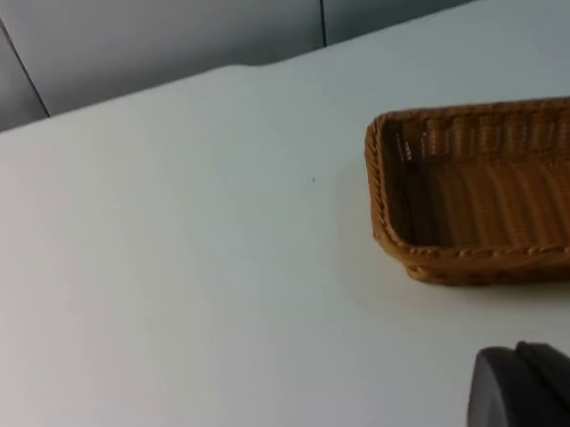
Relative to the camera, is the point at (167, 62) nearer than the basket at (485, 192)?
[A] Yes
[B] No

[B] No

